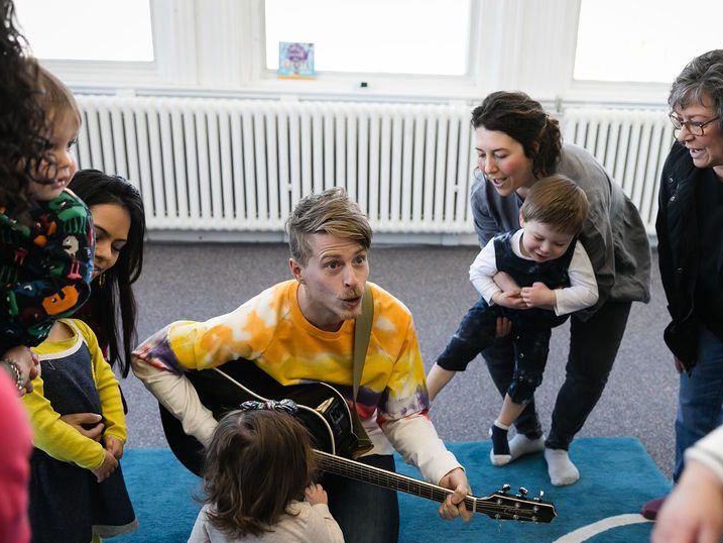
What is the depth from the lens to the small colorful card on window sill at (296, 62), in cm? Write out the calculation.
Opposite edges: (278, 60), (315, 60)
Physical size across the view ≈ 21.5 cm
Size in pixels = 315 - 278 = 37 px
Focal length ≈ 820 px
Distance = focal length × physical size / size in pixels = 820 × 21.5 / 37 = 476.5 cm
